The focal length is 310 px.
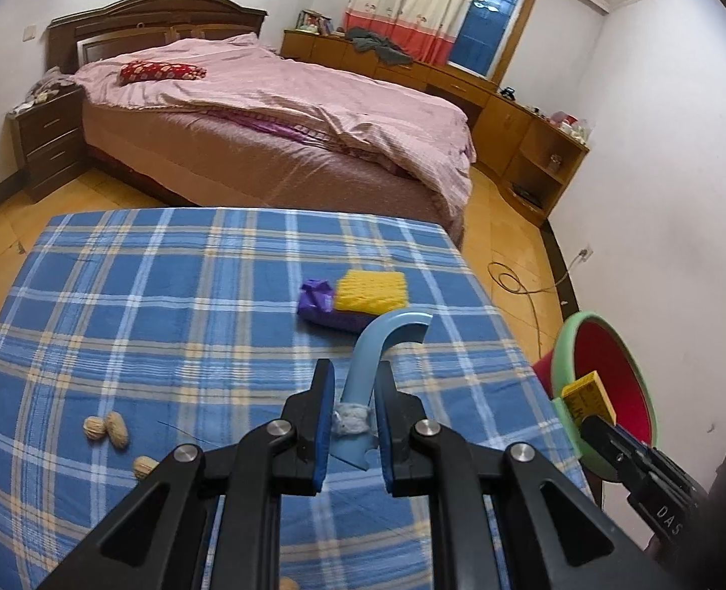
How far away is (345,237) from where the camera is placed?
36.1cm

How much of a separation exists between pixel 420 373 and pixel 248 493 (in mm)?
222

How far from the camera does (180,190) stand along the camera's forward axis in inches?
38.61

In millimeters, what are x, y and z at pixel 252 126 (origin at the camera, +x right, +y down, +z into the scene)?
(-337, -516, 808)

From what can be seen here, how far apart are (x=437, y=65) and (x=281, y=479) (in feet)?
11.71

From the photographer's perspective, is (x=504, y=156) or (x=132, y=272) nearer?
(x=132, y=272)

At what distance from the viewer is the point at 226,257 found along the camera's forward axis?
0.936 ft

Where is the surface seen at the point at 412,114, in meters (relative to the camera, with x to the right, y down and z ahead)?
(0.222, -0.798, 1.192)

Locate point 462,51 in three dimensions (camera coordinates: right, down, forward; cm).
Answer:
(109.1, -261.8, 243.5)

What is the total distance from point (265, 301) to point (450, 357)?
0.18m

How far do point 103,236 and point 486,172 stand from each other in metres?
3.05

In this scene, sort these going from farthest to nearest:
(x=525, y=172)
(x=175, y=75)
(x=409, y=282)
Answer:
(x=525, y=172) > (x=175, y=75) > (x=409, y=282)

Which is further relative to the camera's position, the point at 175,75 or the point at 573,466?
the point at 175,75

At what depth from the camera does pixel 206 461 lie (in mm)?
64

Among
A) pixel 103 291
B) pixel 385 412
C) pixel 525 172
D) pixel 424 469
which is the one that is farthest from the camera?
pixel 525 172

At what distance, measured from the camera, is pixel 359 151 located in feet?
2.58

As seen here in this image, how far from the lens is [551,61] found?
2054mm

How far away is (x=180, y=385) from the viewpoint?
0.19 metres

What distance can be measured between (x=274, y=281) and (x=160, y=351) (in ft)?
0.41

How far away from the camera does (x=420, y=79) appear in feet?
7.99

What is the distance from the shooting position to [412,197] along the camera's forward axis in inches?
30.68

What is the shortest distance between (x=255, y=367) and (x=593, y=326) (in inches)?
17.61

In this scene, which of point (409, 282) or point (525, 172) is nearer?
point (409, 282)
